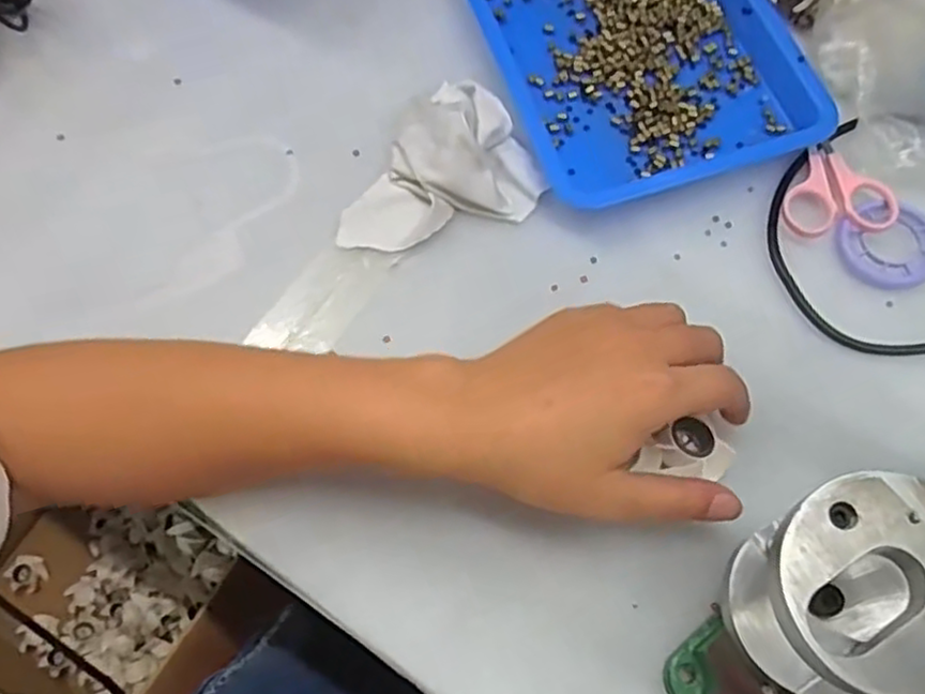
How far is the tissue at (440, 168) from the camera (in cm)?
42.2
